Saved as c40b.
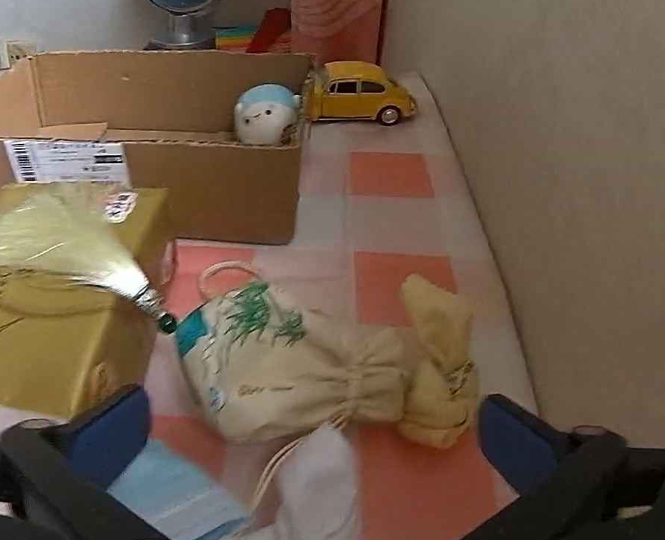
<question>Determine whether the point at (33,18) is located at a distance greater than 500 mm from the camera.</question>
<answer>Yes.</answer>
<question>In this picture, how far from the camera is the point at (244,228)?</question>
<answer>303 mm.</answer>
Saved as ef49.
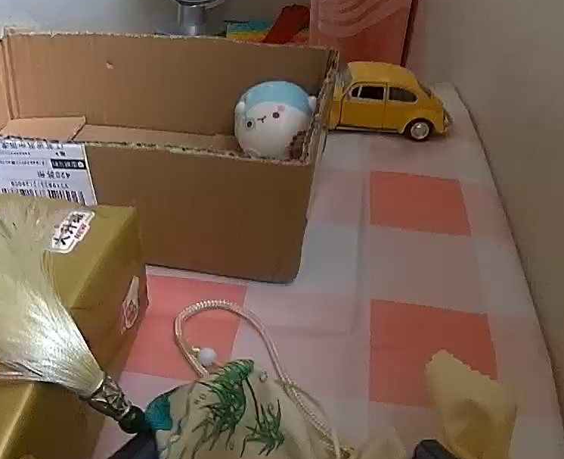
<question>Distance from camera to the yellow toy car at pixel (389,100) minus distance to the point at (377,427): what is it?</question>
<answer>172 mm.</answer>
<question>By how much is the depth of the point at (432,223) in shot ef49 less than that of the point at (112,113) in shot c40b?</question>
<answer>93 mm.</answer>
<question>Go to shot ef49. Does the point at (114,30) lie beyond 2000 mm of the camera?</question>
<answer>No.</answer>
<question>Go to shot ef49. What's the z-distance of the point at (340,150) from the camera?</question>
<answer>359 mm.</answer>
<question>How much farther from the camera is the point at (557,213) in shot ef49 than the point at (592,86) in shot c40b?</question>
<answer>43 mm.</answer>
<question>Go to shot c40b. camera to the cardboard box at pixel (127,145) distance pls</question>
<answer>268 mm.</answer>
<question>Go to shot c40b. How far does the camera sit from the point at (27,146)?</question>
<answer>268 mm.</answer>
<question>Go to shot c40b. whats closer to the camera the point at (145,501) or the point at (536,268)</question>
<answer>The point at (145,501).</answer>
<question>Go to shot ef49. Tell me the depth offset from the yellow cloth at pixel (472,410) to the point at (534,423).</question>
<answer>39 mm.</answer>
